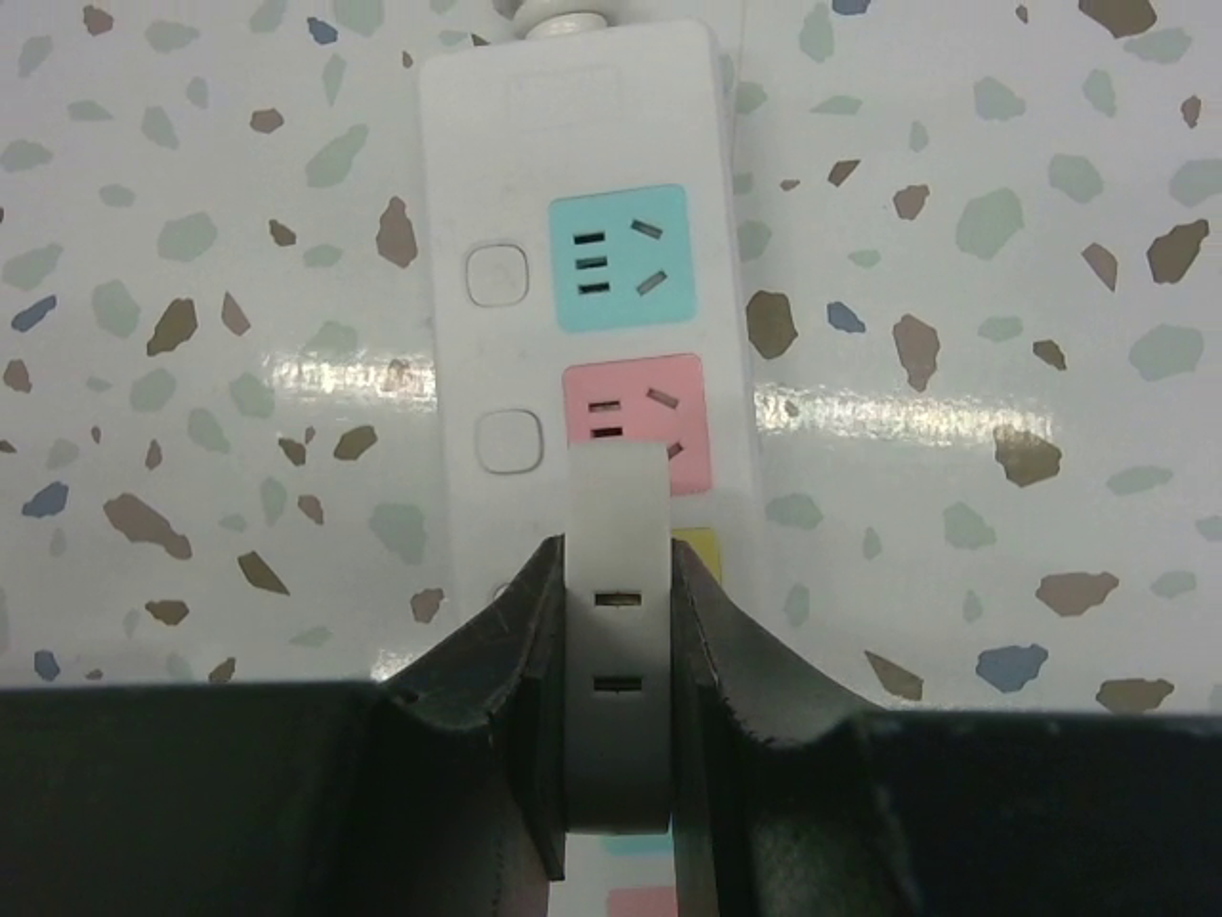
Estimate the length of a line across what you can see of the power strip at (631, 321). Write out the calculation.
True span ≈ 7.5 cm
Edge pixels: (435, 336), (741, 313)
Apparent span = √((741 - 435)² + (336 - 313)²) = 307 px
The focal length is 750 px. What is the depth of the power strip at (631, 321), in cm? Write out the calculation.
Depth = focal length · true span / apparent span = 750 · 7.5 / 307 = 18.3 cm
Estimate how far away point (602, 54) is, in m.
0.18
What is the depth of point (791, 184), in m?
0.21
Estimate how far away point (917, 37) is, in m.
0.21
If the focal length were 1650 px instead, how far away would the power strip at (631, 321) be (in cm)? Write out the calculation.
Depth = focal length · true span / apparent span = 1650 · 7.5 / 307 = 40.3 cm
